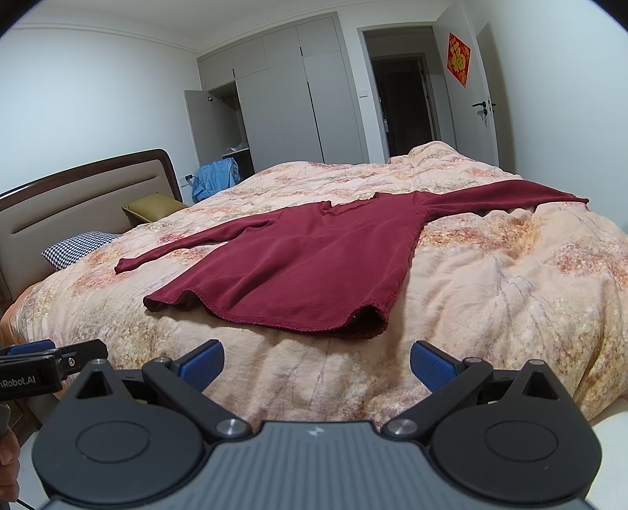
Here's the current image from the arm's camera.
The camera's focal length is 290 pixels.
Prompt: Depth estimate for point (380, 280), please. Tell me briefly.
Response: 30.5 cm or so.

Prompt: How far does point (555, 168) sit from point (380, 348)? Tell me briefly.
Response: roughly 227.2 cm

Prompt: quick check: point (459, 264) or point (171, 500) closer to cam? Tell me briefly.
Response: Should be point (171, 500).

Prompt: Depth reading at point (380, 348)? Tell me briefly.
Response: 26.2 cm.

Prompt: Determine whether point (543, 245) is located at a distance greater than 79 cm from the camera. Reply YES or NO.
Response: NO

Prompt: Report the depth value at point (555, 168). Tell me briefly.
Response: 151.0 cm from the camera.

Prompt: What depth does the camera see point (266, 176) at? Tell me briefly.
Response: Its depth is about 179.0 cm.

Prompt: How far is point (266, 176) away from point (380, 280)? Tell me briefly.
Response: It's about 165.8 cm.

